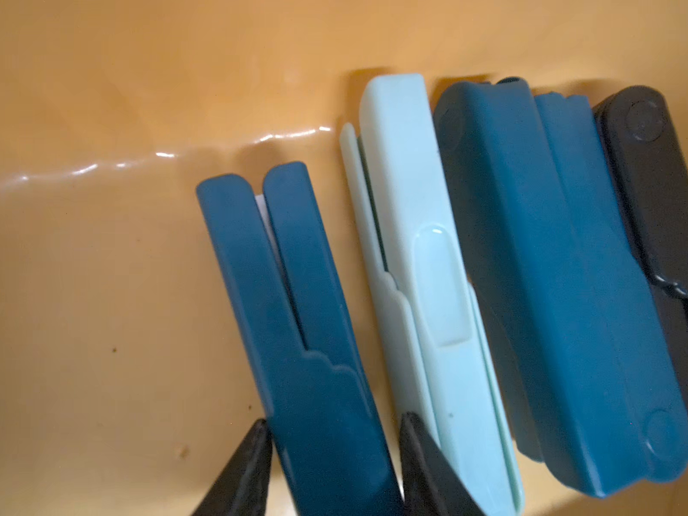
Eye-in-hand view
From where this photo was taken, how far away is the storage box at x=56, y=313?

Looking through the camera, the storage box at x=56, y=313 is about 89 mm away.

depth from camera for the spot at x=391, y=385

The distance from the camera to the spot at x=391, y=385 is 107 mm.

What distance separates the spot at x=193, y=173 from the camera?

Along the camera's viewing axis, the spot at x=193, y=173 is 103 mm out.

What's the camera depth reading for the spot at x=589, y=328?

Looking through the camera, the spot at x=589, y=328 is about 98 mm away.

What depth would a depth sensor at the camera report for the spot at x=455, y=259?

From the viewpoint of this photo, the spot at x=455, y=259 is 90 mm away.

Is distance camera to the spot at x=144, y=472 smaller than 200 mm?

yep

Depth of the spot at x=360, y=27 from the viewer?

Looking through the camera, the spot at x=360, y=27 is about 89 mm away.

